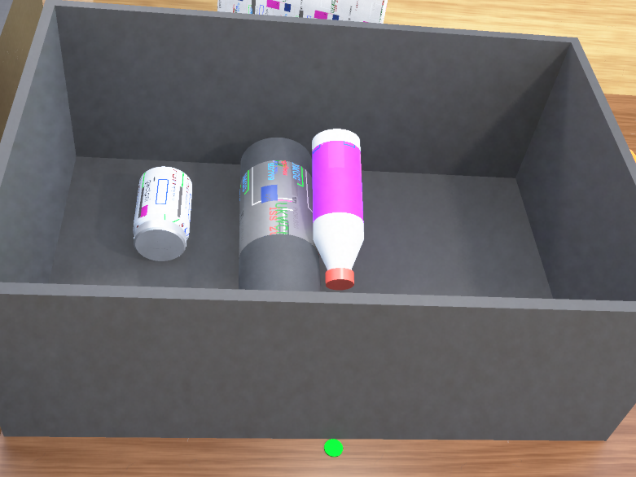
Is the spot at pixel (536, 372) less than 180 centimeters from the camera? Yes.
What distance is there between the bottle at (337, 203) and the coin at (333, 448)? 25.1 centimeters.
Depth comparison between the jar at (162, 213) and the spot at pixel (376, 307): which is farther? The jar at (162, 213).
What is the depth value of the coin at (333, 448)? 78.9 centimeters.
